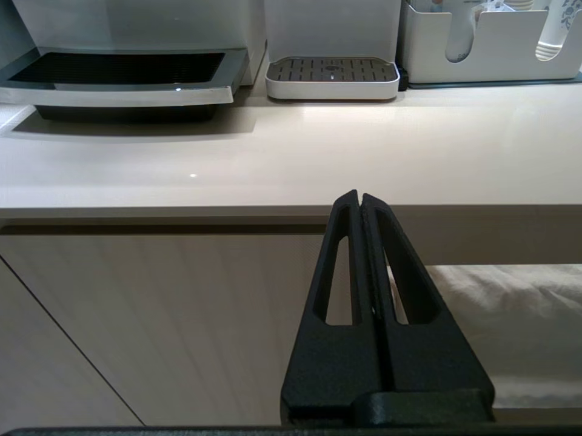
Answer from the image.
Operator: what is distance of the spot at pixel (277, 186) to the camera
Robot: 416 mm
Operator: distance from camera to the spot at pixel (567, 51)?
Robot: 549 mm
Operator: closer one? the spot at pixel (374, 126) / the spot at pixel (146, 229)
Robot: the spot at pixel (146, 229)
